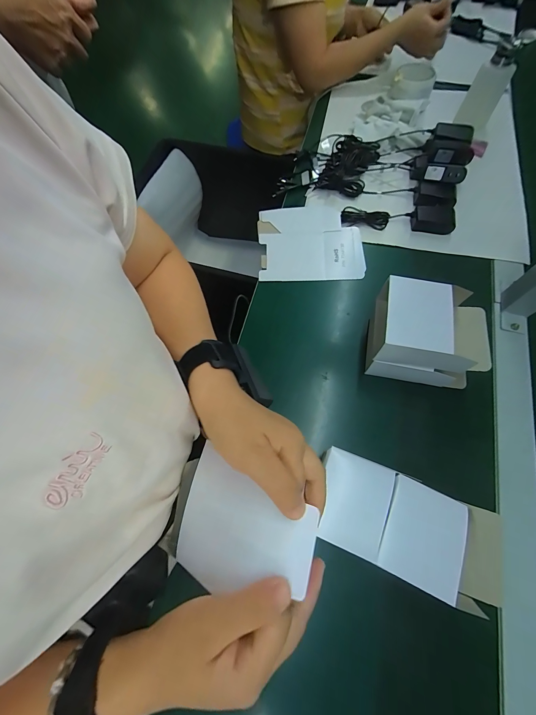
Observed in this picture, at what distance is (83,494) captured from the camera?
15.9 cm

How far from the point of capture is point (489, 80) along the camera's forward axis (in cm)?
60.0

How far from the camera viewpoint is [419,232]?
552 millimetres

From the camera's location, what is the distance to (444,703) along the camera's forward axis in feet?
1.742

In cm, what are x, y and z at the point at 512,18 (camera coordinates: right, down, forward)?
(72.2, -100.1, 86.1)

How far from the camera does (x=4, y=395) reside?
12.4 cm

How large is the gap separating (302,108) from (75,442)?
3.212 ft

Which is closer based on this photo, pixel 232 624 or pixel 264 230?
pixel 232 624

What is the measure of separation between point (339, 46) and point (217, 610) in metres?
0.958

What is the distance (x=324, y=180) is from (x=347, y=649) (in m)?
0.965

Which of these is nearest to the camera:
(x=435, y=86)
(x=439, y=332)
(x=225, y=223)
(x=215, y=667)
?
(x=215, y=667)

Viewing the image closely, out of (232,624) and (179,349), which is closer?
(232,624)

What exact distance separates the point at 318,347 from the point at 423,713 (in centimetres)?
68.3

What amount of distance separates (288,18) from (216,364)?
2.657 ft

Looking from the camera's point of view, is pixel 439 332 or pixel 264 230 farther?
pixel 264 230

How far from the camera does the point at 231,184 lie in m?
0.902

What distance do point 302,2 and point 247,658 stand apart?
3.167 ft

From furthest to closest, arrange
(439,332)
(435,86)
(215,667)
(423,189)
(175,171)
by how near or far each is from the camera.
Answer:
(175,171) > (435,86) > (423,189) > (439,332) > (215,667)

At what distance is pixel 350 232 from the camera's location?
553 millimetres

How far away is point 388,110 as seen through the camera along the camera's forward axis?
662 millimetres

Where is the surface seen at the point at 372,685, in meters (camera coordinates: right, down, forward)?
(0.199, 0.627, 0.556)

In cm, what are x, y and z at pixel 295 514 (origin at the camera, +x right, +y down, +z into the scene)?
(1.8, 10.3, 19.2)

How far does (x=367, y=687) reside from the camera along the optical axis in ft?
1.819
